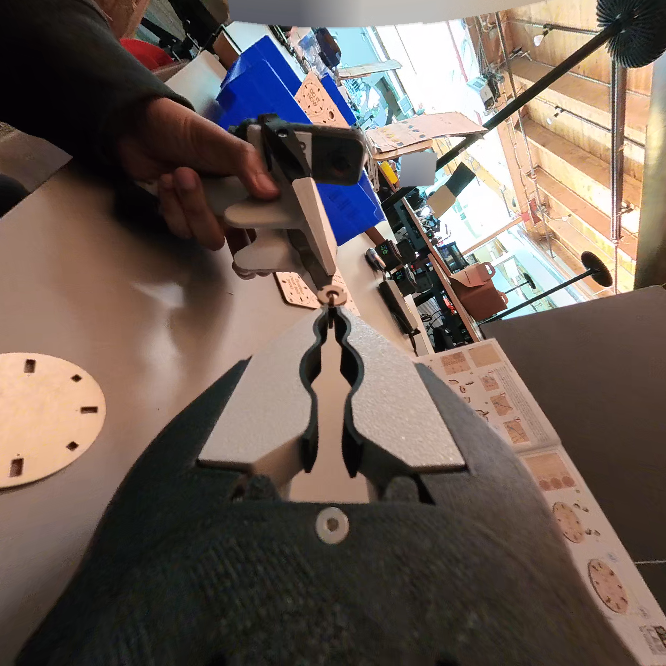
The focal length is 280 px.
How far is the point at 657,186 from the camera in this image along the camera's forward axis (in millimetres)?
2457

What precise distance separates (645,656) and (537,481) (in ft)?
0.459

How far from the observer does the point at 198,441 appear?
0.068 meters

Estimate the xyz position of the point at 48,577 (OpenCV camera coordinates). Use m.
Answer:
(-0.101, 0.087, 0.099)

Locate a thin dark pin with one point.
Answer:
[330,319]

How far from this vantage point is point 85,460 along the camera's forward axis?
121 mm

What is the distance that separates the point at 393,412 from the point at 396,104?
21.000ft

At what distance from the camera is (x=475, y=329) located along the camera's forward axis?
2.015 m

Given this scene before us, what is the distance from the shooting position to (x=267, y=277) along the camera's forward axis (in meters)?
0.304

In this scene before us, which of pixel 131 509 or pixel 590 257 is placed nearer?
pixel 131 509

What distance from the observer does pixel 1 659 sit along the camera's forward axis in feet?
0.279

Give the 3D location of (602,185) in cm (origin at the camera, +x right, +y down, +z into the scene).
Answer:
(401.4, -219.7, 417.0)

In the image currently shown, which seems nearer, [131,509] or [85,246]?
[131,509]

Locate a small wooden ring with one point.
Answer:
[332, 293]

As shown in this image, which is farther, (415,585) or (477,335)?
(477,335)

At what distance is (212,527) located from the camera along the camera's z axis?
0.162 ft

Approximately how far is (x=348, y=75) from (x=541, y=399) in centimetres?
239.4

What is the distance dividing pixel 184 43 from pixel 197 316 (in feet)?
7.249

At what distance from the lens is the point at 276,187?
0.586ft
